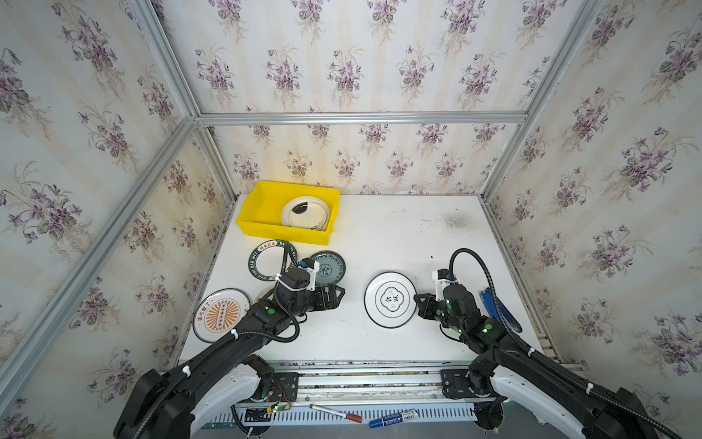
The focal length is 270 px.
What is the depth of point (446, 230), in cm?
112.0
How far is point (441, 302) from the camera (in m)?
0.741
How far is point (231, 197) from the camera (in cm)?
123.1
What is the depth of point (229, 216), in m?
1.217
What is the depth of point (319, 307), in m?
0.721
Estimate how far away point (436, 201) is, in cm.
125.0
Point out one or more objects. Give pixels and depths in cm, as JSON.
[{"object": "yellow plastic bin", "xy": [297, 213], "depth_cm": 110.9}, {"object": "aluminium rail base", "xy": [299, 394], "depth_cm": 73.1}]
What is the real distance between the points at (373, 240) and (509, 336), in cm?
59.9
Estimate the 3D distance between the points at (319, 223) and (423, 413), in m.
0.710
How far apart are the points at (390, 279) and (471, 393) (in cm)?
38.0
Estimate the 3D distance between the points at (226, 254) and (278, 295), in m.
0.517
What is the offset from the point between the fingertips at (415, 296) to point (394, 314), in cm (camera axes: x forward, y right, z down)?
1.1, -6.4, 6.1
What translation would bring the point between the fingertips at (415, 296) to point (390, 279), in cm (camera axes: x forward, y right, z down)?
6.5, -6.8, -4.0
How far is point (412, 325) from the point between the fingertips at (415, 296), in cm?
10.3
